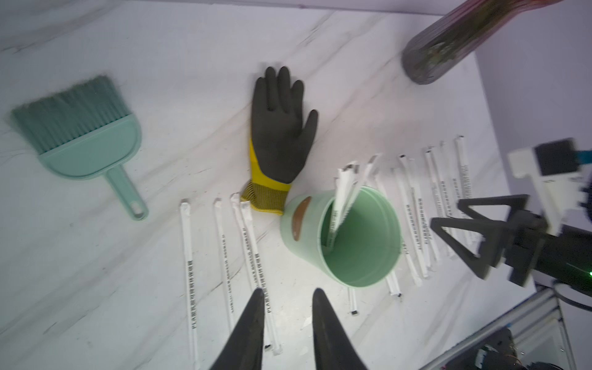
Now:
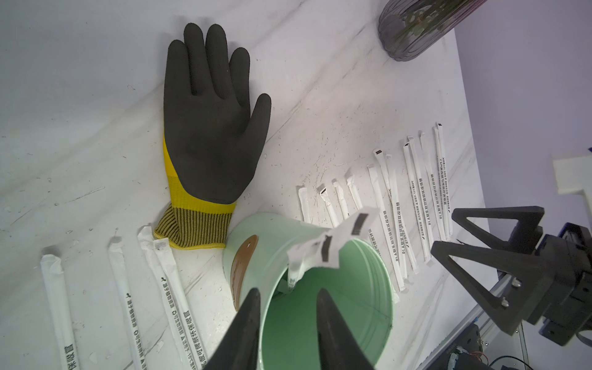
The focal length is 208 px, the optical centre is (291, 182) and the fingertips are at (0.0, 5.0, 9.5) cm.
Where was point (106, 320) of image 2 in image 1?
[209, 250]
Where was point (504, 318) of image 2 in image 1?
[477, 267]
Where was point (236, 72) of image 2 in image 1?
[295, 96]
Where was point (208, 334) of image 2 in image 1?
[269, 274]
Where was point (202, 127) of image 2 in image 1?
[273, 131]
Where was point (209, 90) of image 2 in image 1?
[278, 107]
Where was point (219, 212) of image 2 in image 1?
[280, 189]
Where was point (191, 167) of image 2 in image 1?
[264, 157]
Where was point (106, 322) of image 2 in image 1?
[209, 252]
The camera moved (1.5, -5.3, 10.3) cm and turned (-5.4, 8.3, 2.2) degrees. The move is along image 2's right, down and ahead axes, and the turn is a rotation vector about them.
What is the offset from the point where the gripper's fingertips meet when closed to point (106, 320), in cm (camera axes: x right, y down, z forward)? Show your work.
Match in image 1: (209, 250)
Lens distortion: small
Without the rotation = (209, 250) rotated by (5.4, -8.3, -2.2) degrees = (177, 237)
Parallax in y = 237 - 320 = -83 px
Pixels from centre = 237 - 182 = 55 px
Depth = (focal length * move down - pixels from centre * move ahead) / parallax = (208 * (-5.3) - 55 * 10.3) / (-83) = (-1102.4 - 566.5) / (-83) = -1668.9 / (-83) = 20.1 cm
Right of the camera ~ -17.9 cm
Down from the camera ~ 12.6 cm
Offset = (right, down, depth) - fingertips = (-17.9, 12.6, 20.1) - (0.0, 5.0, 9.5) = (-17.9, 7.6, 10.6) cm
Would closing now pinch that exact spot? no
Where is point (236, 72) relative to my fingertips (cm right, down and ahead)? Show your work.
Match in image 1: (295, 96)
Lens distortion: small
Without the rotation = (295, 96) rotated by (5.4, -8.3, -2.2) degrees = (260, 72)
Parallax in x = 260 - 236 = 24 px
Pixels from centre = 260 - 291 = -31 px
Depth = (focal length * move right - pixels from centre * move ahead) / parallax = (208 * 1.5 - (-31) * 10.3) / 24 = (312 - (-319.3)) / 24 = 631.3 / 24 = 26.3 cm
Right of the camera ~ -7.0 cm
Down from the camera ~ -13.0 cm
Offset = (right, down, depth) - fingertips = (-7.0, -13.0, 26.3) - (0.0, 5.0, 9.5) = (-7.0, -18.0, 16.8) cm
Would closing now pinch that exact spot? no
